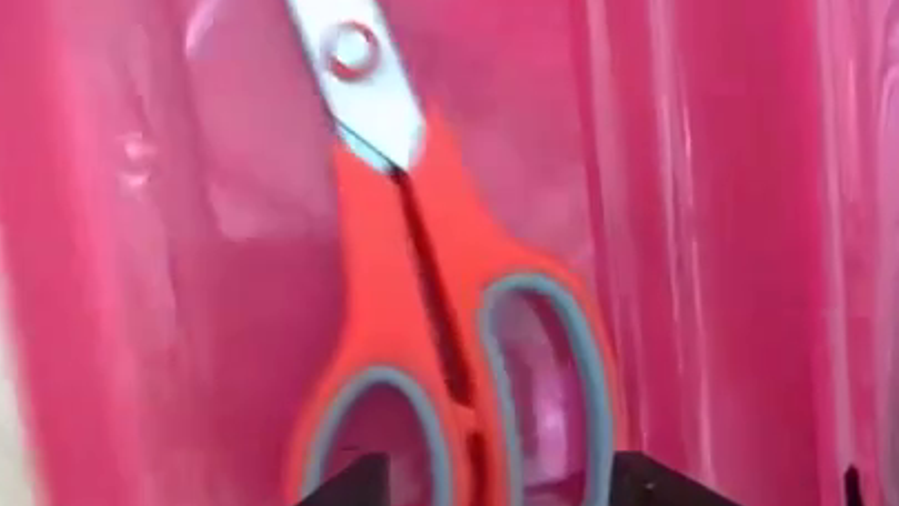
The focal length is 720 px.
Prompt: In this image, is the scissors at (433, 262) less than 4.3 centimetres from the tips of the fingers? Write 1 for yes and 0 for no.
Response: 0

